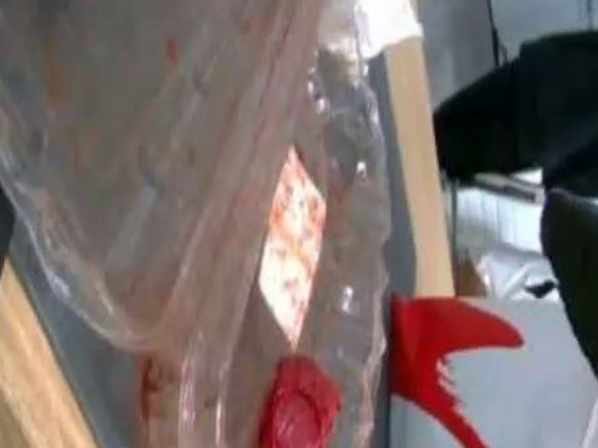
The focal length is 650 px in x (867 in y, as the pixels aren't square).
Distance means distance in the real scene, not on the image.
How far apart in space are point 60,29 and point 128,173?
3.0 cm

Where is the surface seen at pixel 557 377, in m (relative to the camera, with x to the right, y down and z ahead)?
(0.148, 0.066, 0.392)

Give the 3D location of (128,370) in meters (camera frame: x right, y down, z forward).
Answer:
(-0.041, 0.026, 0.151)

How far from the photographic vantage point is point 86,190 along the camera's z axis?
13.7cm

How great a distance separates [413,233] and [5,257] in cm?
52.2

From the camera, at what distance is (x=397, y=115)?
562mm

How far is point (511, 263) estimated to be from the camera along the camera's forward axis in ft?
6.94

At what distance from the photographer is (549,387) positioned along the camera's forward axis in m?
0.39

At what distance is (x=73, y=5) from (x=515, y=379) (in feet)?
1.10

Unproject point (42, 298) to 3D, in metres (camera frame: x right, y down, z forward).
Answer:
(-0.052, 0.011, 0.126)

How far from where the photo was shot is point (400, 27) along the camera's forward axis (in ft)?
1.17

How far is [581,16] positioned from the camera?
9.219ft

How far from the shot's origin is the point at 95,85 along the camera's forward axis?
0.474 feet

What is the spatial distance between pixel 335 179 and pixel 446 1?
2896mm

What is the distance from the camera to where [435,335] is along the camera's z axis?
45.1cm

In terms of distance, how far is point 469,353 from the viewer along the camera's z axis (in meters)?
0.43
